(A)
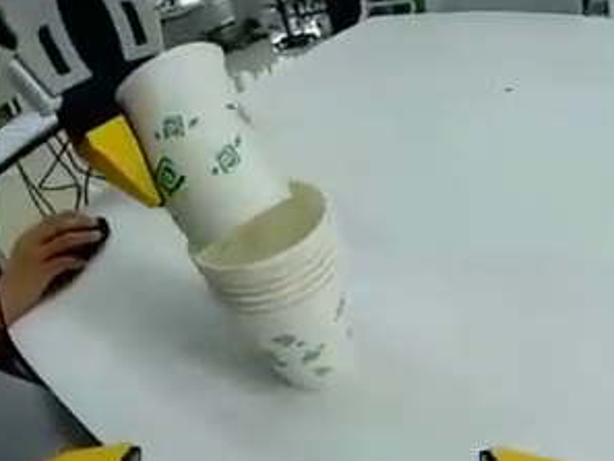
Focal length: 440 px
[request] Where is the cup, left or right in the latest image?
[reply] left
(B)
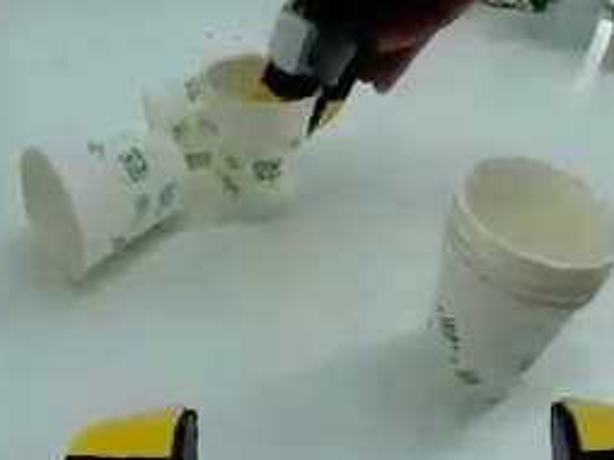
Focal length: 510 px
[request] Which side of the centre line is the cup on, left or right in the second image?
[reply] right
